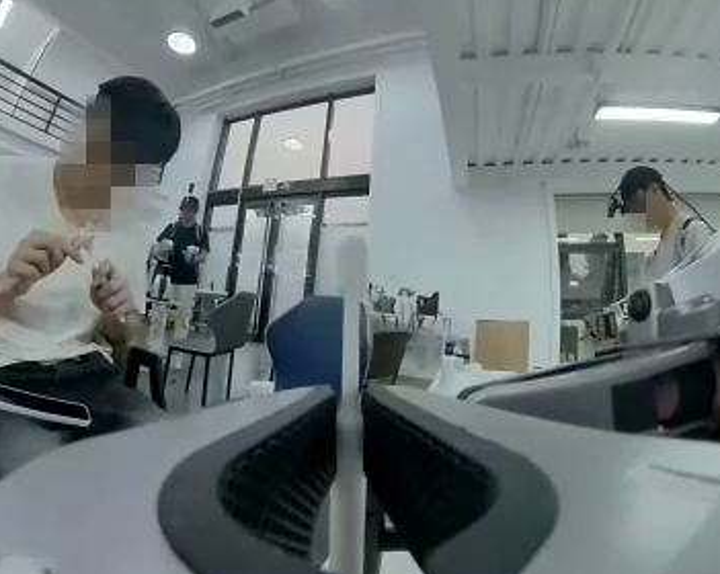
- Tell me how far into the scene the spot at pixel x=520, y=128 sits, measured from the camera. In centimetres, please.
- 272.6 cm
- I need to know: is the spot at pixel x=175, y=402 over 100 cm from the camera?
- yes
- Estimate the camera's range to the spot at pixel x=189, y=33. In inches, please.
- 144.2 in
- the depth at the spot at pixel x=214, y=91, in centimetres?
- 468.8 cm
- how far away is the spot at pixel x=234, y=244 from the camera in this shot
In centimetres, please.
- 513.4 cm
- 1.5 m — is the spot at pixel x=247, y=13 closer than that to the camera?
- no
